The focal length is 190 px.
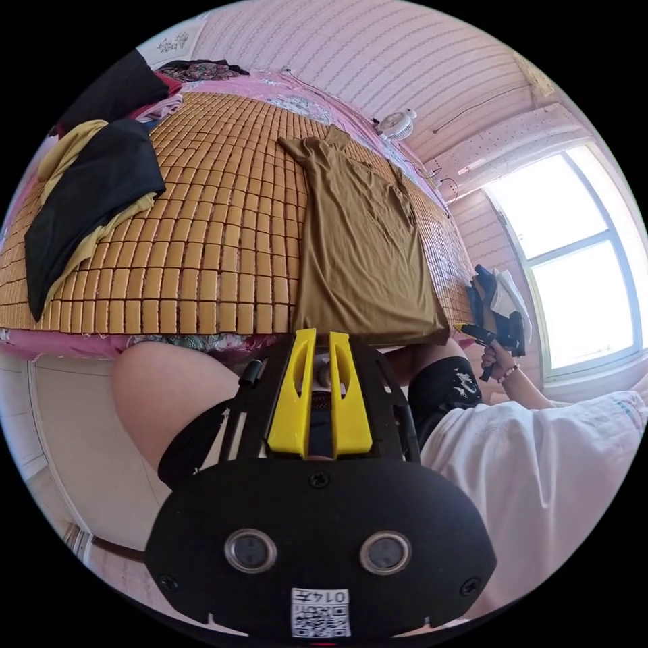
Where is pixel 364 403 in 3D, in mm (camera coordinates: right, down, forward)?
(16, 30, 77)

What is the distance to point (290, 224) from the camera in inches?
12.05

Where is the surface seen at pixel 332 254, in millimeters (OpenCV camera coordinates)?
(11, -144, 338)

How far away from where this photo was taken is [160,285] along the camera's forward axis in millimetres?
181

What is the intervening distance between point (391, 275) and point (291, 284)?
26.5cm

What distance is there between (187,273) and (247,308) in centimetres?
9.5

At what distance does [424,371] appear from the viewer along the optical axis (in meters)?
0.46

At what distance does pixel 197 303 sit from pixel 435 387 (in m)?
0.48

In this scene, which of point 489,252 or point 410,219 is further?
point 489,252

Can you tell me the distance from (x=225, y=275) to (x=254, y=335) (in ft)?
0.30

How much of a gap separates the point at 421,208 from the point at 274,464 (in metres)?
1.05

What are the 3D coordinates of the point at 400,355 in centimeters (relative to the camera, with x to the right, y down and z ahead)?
(23.5, 7.6, 57.6)

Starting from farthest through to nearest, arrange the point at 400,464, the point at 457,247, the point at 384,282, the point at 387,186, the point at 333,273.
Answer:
the point at 457,247
the point at 387,186
the point at 384,282
the point at 333,273
the point at 400,464

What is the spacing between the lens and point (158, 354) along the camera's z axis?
0.549 ft

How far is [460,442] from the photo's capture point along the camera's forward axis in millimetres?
200

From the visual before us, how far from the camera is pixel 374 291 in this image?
0.38 metres

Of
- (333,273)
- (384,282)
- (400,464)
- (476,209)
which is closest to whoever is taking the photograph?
(400,464)

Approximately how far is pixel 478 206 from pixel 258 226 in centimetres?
219.9

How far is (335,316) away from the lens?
0.32 metres

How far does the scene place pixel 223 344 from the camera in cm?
24.5

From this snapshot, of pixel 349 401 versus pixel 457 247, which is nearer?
pixel 349 401

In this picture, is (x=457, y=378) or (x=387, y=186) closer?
(x=457, y=378)

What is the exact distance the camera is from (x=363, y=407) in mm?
74
